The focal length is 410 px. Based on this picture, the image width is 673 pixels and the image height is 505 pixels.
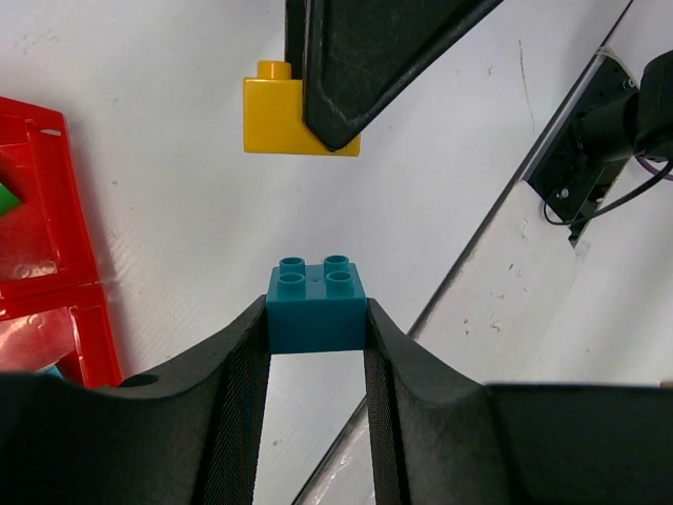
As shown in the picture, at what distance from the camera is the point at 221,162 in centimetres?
34.2

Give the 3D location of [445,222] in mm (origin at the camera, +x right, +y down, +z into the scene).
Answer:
(110, -33, 412)

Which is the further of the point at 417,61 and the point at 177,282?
the point at 177,282

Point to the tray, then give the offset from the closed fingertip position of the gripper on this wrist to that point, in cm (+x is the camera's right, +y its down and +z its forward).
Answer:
(58, 221), offset (-17.5, -4.0, 11.8)

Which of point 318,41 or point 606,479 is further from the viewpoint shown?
point 318,41

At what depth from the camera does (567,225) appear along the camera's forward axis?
18.14 inches

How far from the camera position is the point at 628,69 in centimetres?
48.4

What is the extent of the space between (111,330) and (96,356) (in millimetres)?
20

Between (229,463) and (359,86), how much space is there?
9.0 cm

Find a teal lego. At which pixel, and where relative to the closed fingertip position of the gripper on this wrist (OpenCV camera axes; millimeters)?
[315, 305], offset (0, -2, -24)

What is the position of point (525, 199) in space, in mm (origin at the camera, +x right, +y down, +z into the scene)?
(203, -60, 437)

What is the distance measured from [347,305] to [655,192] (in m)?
0.573

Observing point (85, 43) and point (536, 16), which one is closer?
point (85, 43)

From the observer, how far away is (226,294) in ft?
1.127

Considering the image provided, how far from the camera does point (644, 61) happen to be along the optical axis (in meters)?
0.497

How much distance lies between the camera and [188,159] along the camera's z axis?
0.333 metres

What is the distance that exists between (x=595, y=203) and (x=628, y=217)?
0.068 meters

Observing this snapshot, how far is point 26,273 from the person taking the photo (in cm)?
29.1

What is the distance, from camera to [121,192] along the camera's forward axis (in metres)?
0.317
